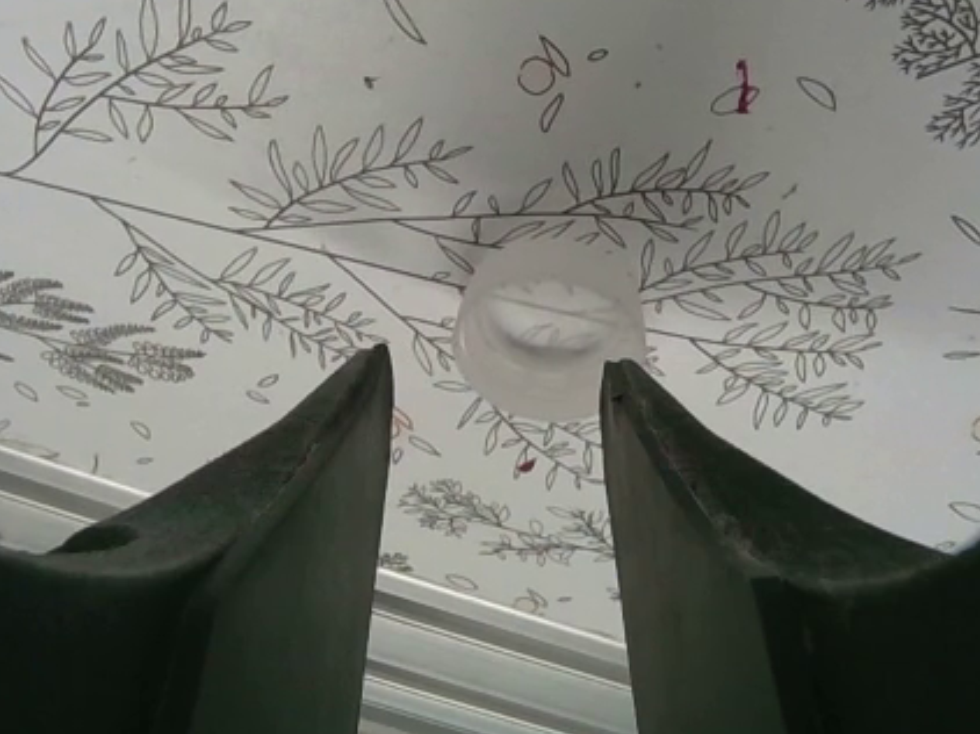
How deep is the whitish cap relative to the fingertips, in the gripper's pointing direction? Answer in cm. 1.6
